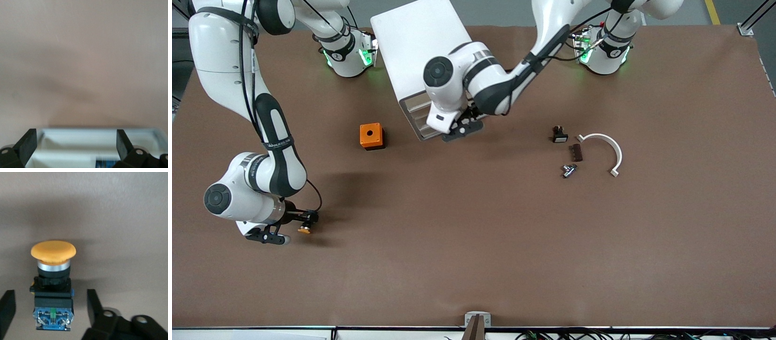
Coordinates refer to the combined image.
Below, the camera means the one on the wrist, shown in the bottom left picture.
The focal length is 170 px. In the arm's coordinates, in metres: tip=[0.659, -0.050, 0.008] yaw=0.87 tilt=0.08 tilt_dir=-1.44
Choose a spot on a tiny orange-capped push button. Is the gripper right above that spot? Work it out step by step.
Tiny orange-capped push button: pixel (52, 284)
Where the gripper would land: (50, 296)
Gap right in the picture ≈ 0.003 m
Gap up in the picture ≈ 0.020 m
Picture right, in the arm's axes = (cos(yaw), sin(yaw)) = (cos(0.87), sin(0.87)) = (0.645, 0.764)
Picture up, in the arm's axes = (-sin(yaw), cos(yaw)) = (-0.764, 0.645)
Move = gap right × picture right + gap up × picture up = 0.003 × (0.645, 0.764) + 0.020 × (-0.764, 0.645) = (-0.013, 0.015) m
New position = tip + move = (0.659, -0.050) + (-0.013, 0.015) = (0.646, -0.035) m
Length of the move = √((-0.013)² + 0.015²) = 0.01985 m
Lined up (within 0.02 m)? 0.01985 < 0.02, so yes
